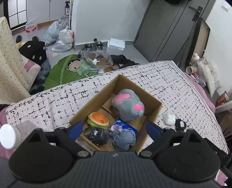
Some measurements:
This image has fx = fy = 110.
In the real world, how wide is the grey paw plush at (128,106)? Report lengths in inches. Roughly 2.7 in.
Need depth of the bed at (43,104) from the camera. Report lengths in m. Somewhere near 0.283 m.
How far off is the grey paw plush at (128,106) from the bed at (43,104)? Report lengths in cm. They're about 25.6 cm apart.
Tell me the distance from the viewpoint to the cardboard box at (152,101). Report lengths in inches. It's about 11.6 in away.
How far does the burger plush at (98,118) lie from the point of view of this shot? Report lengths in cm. Approximately 26.6 cm.
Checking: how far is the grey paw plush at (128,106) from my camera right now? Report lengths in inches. It's roughly 10.4 in from the lens.
